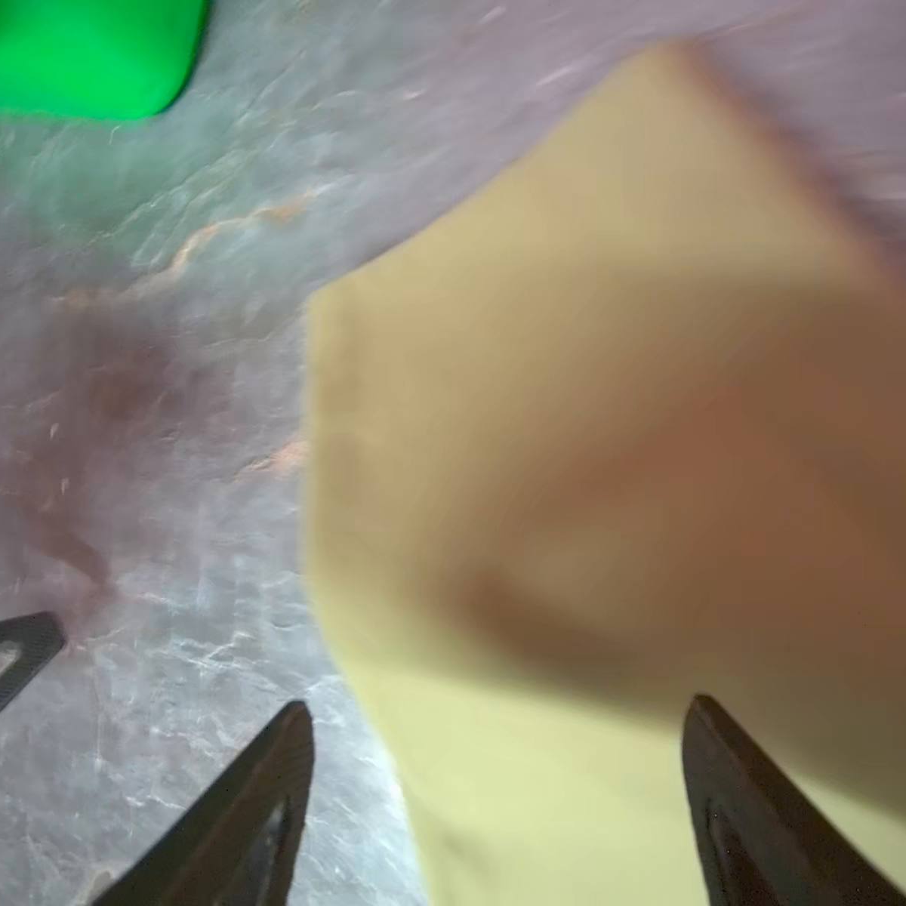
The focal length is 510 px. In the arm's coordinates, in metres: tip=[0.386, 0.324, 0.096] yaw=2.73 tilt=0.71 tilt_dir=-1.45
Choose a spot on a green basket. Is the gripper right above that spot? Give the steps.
Green basket: pixel (59, 58)
Where the gripper would land: (574, 644)
Error right in the picture ≈ -0.191 m
Error up in the picture ≈ 0.208 m
Picture right, in the arm's axes = (cos(yaw), sin(yaw)) = (cos(2.73), sin(2.73)) = (-0.916, 0.400)
Picture up, in the arm's axes = (-sin(yaw), cos(yaw)) = (-0.400, -0.916)
Move = error right * picture right + error up * picture up = -0.191 * (-0.916, 0.400) + 0.208 * (-0.400, -0.916) = (0.092, -0.267) m
Target = tip + move = (0.386, 0.324) + (0.092, -0.267) = (0.478, 0.057) m
Distance to move = sqrt(0.092^2 + (-0.267)^2) = 0.282 m
Lined up (within 0.02 m)? 0.282 >= 0.02, so no
